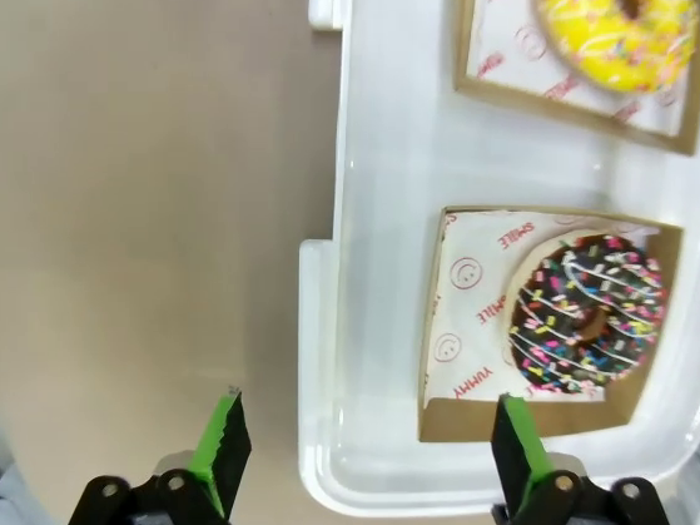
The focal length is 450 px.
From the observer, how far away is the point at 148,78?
0.685ft

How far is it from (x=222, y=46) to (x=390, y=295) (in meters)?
0.16

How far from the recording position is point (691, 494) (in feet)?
0.90

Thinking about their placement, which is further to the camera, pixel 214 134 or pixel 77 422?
pixel 77 422

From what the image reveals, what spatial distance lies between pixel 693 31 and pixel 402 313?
227 mm

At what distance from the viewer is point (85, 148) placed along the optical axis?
8.61 inches

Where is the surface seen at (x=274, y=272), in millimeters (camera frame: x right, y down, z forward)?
(-41, 5, 243)

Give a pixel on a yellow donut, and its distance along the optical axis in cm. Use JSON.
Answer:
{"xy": [624, 21], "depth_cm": 16.8}

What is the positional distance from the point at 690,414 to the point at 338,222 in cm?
30.7

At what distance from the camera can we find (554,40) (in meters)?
0.19

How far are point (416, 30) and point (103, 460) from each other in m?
0.35

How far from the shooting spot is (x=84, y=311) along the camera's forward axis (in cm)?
24.9

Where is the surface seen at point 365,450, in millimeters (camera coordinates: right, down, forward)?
(10, 118, 269)

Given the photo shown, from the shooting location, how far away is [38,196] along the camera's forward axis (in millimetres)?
225

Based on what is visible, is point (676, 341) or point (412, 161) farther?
point (676, 341)

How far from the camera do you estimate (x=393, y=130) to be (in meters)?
0.21

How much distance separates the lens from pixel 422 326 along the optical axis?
0.24 m

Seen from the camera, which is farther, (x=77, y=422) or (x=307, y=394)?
(x=77, y=422)
